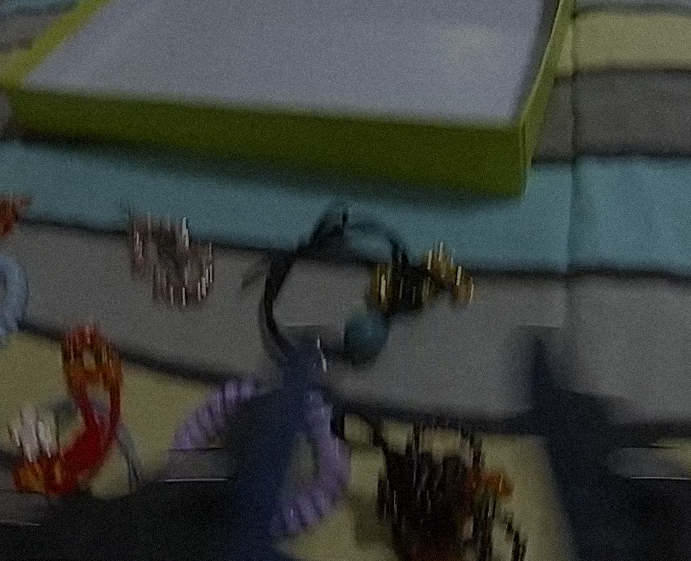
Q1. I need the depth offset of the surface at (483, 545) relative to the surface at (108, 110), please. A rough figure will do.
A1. -0.12 metres

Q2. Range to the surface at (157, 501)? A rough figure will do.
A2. 0.08 metres

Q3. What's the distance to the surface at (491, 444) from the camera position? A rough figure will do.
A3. 0.16 metres

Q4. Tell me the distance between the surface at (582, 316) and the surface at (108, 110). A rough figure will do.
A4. 0.22 metres

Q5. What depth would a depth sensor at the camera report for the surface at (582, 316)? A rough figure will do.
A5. 0.18 metres

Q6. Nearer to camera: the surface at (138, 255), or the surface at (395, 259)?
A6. the surface at (395, 259)

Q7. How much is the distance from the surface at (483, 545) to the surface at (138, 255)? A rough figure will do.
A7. 0.16 metres

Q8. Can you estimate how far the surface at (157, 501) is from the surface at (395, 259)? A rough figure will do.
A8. 0.13 metres

